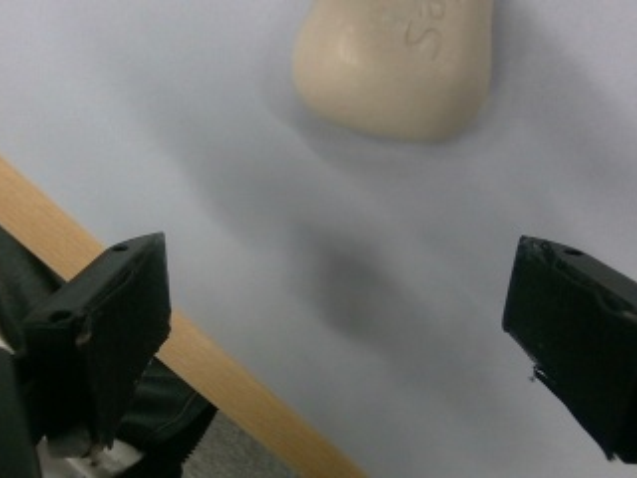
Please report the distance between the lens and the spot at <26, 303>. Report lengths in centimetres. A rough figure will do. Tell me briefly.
The distance between the lens and the spot at <26, 303> is 20 cm.
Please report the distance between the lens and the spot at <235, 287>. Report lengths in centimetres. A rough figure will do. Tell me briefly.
The distance between the lens and the spot at <235, 287> is 15 cm.
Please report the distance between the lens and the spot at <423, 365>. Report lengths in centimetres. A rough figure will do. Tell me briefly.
The distance between the lens and the spot at <423, 365> is 16 cm.
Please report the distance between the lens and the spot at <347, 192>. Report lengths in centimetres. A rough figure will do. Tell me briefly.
The distance between the lens and the spot at <347, 192> is 14 cm.
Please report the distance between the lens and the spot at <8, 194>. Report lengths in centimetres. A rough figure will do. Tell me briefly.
The distance between the lens and the spot at <8, 194> is 16 cm.
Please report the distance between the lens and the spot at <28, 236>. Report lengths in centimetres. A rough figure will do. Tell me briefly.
The distance between the lens and the spot at <28, 236> is 17 cm.
